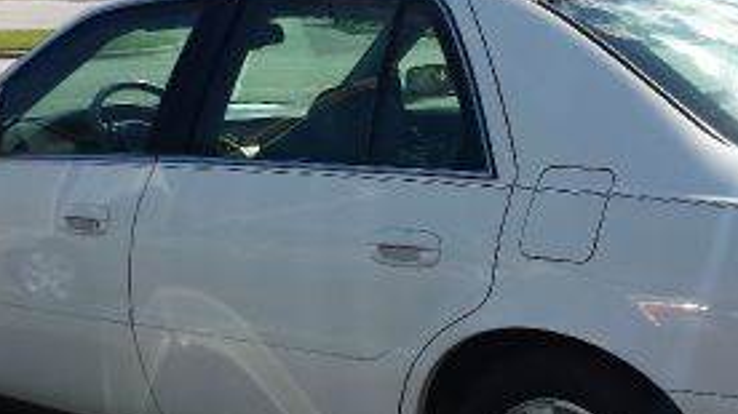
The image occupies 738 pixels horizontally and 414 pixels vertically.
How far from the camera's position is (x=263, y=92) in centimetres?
475

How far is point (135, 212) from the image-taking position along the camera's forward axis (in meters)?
4.69

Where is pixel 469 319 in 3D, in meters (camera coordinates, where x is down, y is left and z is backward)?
(0.25, -0.23, -3.81)

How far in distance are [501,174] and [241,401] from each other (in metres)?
1.03

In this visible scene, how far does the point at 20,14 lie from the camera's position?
4848 centimetres

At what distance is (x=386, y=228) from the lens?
159 inches

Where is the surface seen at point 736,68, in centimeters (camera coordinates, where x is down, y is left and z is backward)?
(-33, -87, -394)

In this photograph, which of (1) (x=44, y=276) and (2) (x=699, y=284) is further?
(1) (x=44, y=276)

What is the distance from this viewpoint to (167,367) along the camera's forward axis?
15.1 ft

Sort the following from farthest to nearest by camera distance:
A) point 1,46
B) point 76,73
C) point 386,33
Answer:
1. point 1,46
2. point 76,73
3. point 386,33

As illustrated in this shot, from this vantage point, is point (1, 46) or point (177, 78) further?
point (1, 46)

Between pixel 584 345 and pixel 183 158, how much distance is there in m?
1.46

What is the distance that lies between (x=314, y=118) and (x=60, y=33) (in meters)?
1.20

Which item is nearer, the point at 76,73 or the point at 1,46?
the point at 76,73

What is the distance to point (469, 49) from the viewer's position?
407 cm

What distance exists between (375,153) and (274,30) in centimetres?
62

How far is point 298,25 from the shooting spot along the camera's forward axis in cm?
460

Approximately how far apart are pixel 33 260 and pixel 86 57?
2.14 feet

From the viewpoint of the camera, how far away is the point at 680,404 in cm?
345

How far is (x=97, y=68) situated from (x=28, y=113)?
258 mm

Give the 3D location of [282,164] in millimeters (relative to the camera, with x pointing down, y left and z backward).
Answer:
(-109, 221, -4390)

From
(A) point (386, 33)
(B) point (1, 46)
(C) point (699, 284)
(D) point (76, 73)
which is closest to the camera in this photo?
(C) point (699, 284)

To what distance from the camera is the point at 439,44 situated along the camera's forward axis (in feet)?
13.7
